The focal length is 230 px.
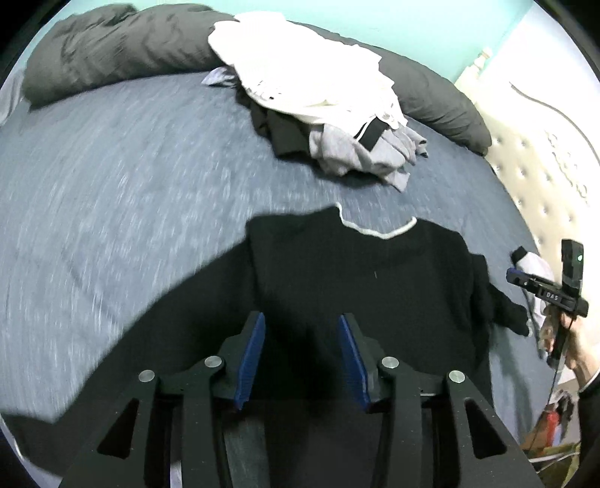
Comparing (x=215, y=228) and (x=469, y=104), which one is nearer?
(x=215, y=228)

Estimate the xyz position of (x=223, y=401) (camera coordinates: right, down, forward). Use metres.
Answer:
(-0.025, 0.047, 0.061)

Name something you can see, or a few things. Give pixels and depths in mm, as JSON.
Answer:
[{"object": "black shirt", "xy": [359, 270], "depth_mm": 270}, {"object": "bed", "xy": [112, 169], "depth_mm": 222}]

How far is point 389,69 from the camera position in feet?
1.675

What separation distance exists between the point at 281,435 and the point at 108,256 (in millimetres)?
248

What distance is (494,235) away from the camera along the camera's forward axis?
0.518 metres

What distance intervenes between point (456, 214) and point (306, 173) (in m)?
0.400

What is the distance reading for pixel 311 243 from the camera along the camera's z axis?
0.828 ft

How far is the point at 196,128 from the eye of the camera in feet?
0.986

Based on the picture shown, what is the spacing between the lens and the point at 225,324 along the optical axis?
18.5 cm

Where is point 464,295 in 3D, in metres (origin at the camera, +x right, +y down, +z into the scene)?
(0.260, 0.063, 0.296)

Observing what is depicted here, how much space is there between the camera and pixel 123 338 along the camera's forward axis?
0.147 m

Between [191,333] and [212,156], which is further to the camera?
[212,156]

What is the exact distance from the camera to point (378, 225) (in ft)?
1.123

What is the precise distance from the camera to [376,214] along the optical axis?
1.158 ft

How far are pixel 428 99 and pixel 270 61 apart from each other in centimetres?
60.1

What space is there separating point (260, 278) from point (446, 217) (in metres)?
0.450

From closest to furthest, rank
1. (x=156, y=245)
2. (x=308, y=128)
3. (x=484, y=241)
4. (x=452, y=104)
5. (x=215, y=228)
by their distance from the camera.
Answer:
(x=156, y=245) < (x=215, y=228) < (x=308, y=128) < (x=484, y=241) < (x=452, y=104)
